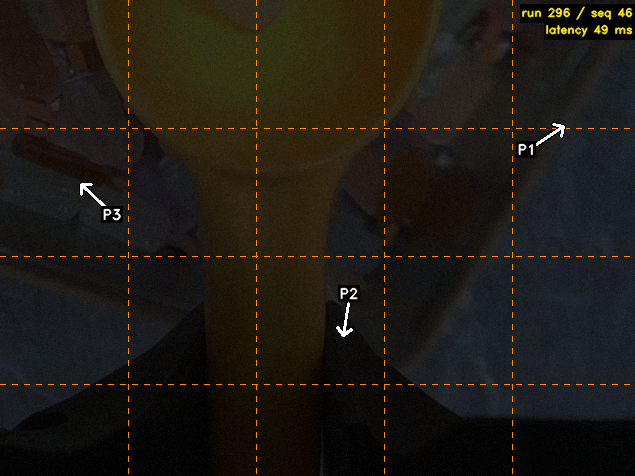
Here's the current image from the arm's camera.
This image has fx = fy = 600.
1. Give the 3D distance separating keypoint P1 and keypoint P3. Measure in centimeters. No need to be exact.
14 cm
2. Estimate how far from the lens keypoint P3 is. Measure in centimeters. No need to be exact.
17 cm
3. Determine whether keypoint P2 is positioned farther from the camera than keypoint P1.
No
